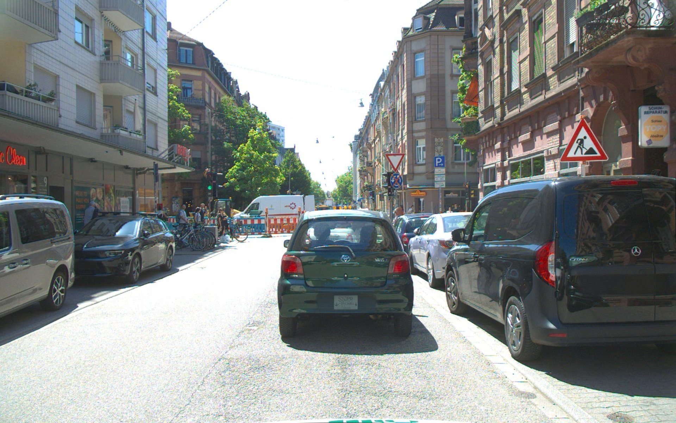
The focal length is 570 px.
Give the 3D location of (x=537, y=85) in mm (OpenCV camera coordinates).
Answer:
(6271, -3765, 18356)

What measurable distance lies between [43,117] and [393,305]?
1403cm

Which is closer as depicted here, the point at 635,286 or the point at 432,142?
the point at 635,286

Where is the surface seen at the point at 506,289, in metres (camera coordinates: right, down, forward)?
(1.84, 0.88, 6.42)

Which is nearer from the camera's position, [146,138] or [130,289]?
[130,289]

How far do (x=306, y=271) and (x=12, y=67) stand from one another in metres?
15.3

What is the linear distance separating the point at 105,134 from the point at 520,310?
834 inches

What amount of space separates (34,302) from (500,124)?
17.7m

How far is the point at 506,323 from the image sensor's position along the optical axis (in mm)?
6305

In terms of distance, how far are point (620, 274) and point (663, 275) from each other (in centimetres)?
41

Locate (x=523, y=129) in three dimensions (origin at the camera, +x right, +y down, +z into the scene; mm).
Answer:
(6290, -2620, 19884)

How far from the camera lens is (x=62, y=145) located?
60.8ft

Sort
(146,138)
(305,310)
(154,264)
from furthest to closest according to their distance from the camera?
1. (146,138)
2. (154,264)
3. (305,310)

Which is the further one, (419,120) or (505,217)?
(419,120)

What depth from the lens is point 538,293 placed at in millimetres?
5673

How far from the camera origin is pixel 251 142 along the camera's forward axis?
5445cm

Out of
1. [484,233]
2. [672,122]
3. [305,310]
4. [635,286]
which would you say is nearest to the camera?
[635,286]

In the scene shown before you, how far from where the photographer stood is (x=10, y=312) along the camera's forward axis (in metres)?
7.82

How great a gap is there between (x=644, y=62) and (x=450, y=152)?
36.7 meters

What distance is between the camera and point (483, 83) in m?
24.7

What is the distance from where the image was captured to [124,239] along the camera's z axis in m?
13.5

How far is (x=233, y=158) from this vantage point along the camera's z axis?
203ft

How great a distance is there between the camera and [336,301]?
653cm
